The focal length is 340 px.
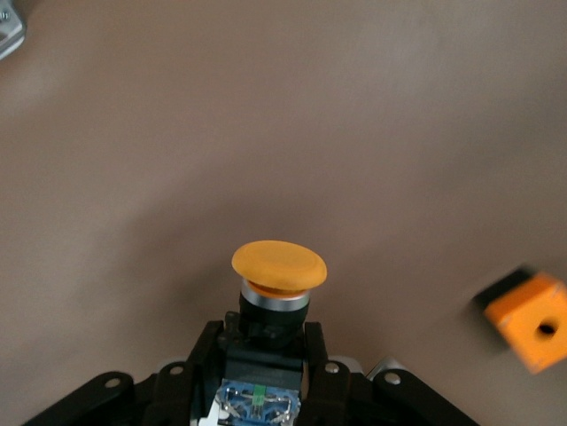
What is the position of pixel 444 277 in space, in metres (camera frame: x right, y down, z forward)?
(0.200, 0.079, 0.431)

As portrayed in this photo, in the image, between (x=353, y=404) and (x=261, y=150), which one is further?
(x=261, y=150)

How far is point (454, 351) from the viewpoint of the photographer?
45.0 centimetres

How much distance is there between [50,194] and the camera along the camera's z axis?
448mm

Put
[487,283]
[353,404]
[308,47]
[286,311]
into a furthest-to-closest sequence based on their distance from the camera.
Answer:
[487,283] > [308,47] > [286,311] > [353,404]

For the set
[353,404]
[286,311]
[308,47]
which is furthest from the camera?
[308,47]

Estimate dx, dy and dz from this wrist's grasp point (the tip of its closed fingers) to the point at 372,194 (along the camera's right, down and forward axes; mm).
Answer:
(116, -84, 253)

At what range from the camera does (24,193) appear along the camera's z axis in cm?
45.0

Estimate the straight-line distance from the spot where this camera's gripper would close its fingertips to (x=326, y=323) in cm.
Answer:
31.1

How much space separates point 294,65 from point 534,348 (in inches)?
16.37

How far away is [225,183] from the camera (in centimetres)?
42.9

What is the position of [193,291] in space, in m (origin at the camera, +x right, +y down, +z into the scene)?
(-0.124, 0.104, 0.461)

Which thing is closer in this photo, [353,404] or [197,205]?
[353,404]

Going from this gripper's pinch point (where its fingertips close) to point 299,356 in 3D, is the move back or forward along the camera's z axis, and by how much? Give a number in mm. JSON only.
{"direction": "back", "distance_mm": 19}

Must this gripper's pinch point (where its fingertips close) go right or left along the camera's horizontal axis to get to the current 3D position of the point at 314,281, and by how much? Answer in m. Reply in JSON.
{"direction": "right", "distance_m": 0.023}

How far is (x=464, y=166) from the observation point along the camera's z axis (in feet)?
1.318

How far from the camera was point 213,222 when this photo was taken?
44.0 cm

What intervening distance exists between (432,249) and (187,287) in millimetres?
322

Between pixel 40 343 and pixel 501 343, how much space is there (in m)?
0.641

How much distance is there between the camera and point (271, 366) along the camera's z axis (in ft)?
0.474

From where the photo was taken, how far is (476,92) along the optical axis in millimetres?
384

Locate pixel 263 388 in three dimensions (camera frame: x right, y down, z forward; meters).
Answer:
(-0.010, 0.075, 0.148)

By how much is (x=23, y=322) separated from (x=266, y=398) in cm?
50.8

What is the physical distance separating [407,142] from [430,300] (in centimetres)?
20.3

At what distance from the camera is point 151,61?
1.331ft

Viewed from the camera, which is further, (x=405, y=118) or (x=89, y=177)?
(x=89, y=177)

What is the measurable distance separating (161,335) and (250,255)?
0.398 metres
